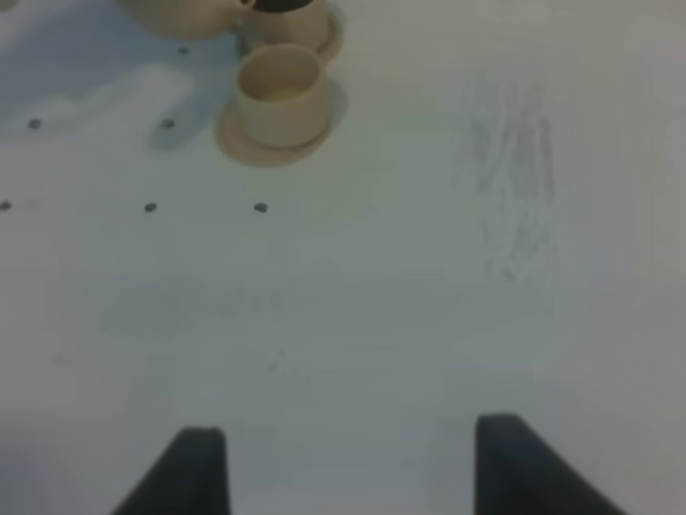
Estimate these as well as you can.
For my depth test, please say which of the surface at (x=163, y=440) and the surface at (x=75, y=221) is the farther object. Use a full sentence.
Of the surface at (x=163, y=440) and the surface at (x=75, y=221), the more distant from the viewpoint is the surface at (x=75, y=221).
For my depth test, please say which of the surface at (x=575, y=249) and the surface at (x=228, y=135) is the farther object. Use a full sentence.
Of the surface at (x=575, y=249) and the surface at (x=228, y=135), the more distant from the viewpoint is the surface at (x=228, y=135).
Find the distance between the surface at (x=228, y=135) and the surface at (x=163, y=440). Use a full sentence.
distance from the surface at (x=228, y=135) to the surface at (x=163, y=440) is roughly 8in
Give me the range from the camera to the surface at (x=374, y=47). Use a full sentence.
From the viewpoint of this photo, the surface at (x=374, y=47) is 22in away.
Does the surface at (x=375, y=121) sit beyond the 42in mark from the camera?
no
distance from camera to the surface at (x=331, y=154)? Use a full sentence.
The image puts the surface at (x=331, y=154) at a depth of 19in.
